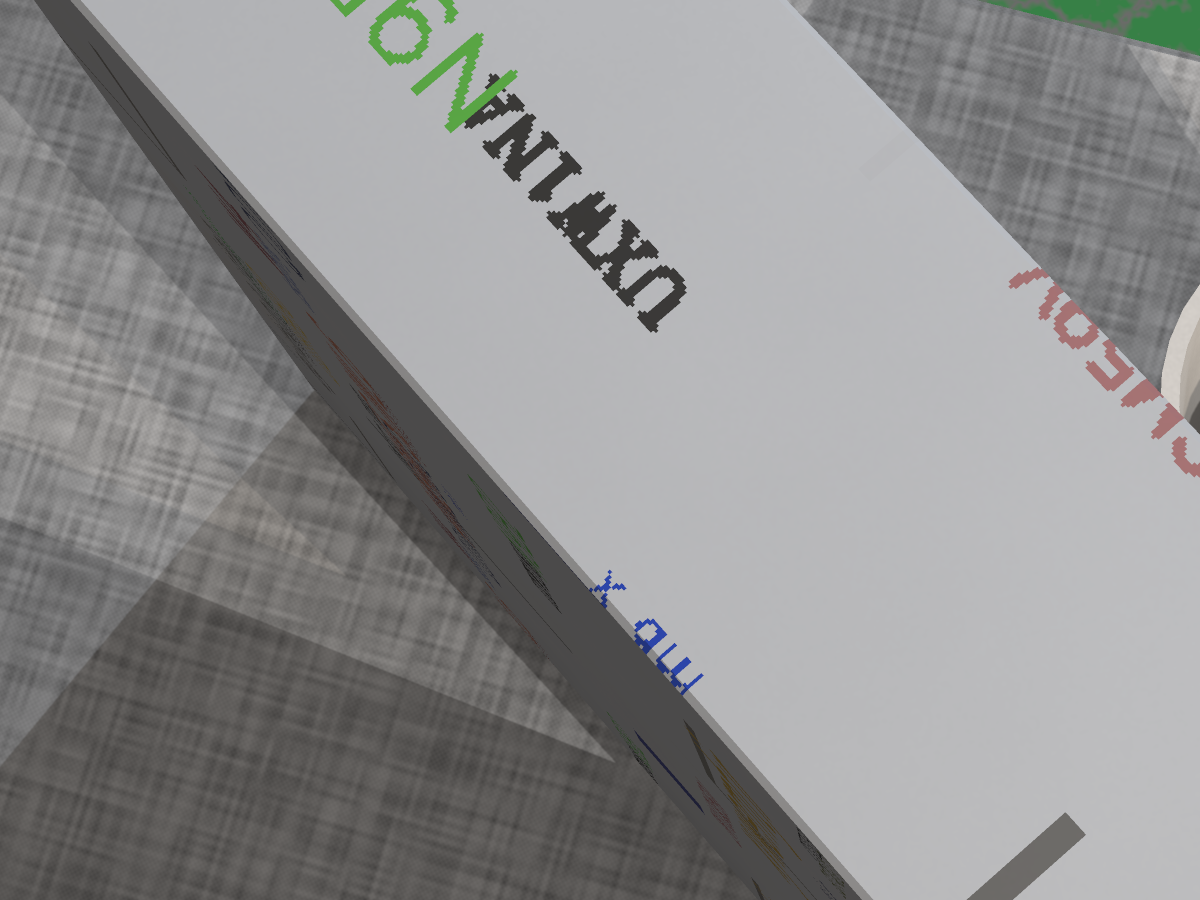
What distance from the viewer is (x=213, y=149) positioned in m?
0.339

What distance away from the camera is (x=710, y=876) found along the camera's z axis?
1.966ft

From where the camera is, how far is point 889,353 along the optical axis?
32.8cm

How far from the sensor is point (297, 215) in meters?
0.336

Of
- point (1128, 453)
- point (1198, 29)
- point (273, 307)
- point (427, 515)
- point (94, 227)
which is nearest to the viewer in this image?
point (1128, 453)

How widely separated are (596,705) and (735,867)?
38 mm

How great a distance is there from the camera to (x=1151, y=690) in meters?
0.318

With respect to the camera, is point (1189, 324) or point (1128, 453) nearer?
point (1128, 453)

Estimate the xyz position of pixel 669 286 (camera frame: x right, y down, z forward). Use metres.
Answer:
(0.007, -0.017, 0.331)

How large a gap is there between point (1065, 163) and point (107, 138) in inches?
7.45

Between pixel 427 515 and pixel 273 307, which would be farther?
pixel 427 515

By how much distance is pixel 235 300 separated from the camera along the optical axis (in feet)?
2.073

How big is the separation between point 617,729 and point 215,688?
0.090 meters

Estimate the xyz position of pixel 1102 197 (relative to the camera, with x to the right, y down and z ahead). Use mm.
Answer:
(97, -49, 622)

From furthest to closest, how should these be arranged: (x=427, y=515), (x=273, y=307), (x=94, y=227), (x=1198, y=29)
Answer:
(x=1198, y=29) > (x=94, y=227) > (x=427, y=515) > (x=273, y=307)

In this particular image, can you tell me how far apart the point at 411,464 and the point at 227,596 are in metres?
0.145

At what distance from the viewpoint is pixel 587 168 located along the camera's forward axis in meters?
0.335

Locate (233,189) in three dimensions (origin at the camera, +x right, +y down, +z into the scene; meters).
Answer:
(-0.039, -0.028, 0.344)

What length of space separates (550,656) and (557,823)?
0.036 m

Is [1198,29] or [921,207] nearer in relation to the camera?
[921,207]

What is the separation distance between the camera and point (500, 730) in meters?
0.609

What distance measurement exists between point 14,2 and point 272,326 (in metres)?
0.128

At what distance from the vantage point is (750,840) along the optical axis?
0.436m
